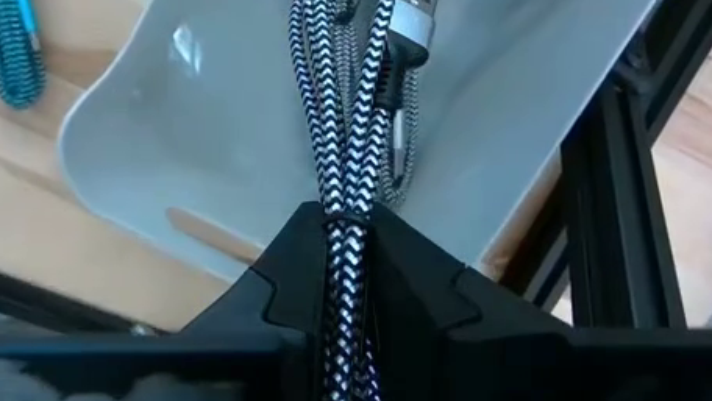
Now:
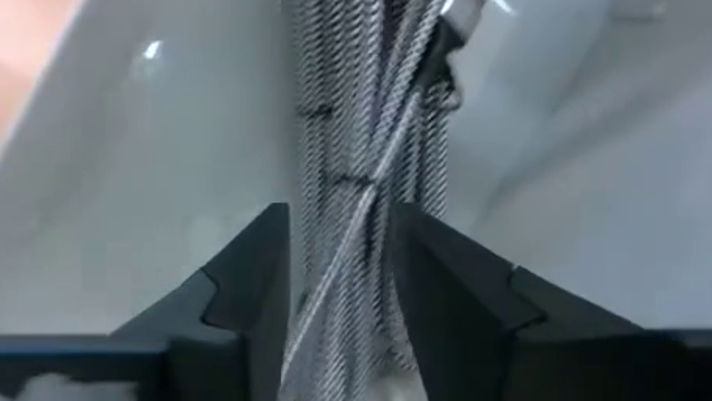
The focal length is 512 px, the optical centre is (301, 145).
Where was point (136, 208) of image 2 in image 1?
[203, 96]
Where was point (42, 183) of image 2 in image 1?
[140, 77]
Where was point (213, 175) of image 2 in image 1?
[256, 72]
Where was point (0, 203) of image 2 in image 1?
[111, 92]
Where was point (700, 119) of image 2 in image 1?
[579, 13]
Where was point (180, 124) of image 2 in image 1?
[234, 34]
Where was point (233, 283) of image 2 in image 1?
on the gripper
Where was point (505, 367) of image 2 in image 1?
on the gripper
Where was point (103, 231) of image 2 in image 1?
[180, 113]
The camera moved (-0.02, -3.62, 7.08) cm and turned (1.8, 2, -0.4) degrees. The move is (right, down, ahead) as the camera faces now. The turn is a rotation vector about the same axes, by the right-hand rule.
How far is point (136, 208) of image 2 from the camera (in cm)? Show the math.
Same point in image 1: (203, 96)
Lens distortion: small
Corrected for the turn = (203, 96) rotated by (-1.8, -2, 0.4) degrees = (185, 111)
Parallax in y = 111 - 208 = -97 px
Pixels from centre = 111 - 145 = -34 px
Depth = (focal length * move down - pixels from centre * move ahead) / parallax = (512 * (-3.62) - (-34) * 7.08) / (-97) = (-1853.44 - (-240.72)) / (-97) = -1612.72 / (-97) = 16.6 cm
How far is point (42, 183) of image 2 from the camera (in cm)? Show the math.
Same point in image 1: (140, 77)
Lens distortion: small
Corrected for the turn = (140, 77) rotated by (-1.8, -2, 0.4) degrees = (121, 91)
Parallax in y = 91 - 183 = -92 px
Pixels from centre = 91 - 145 = -54 px
Depth = (focal length * move down - pixels from centre * move ahead) / parallax = (512 * (-3.62) - (-54) * 7.08) / (-92) = (-1853.44 - (-382.32)) / (-92) = -1471.12 / (-92) = 16.0 cm
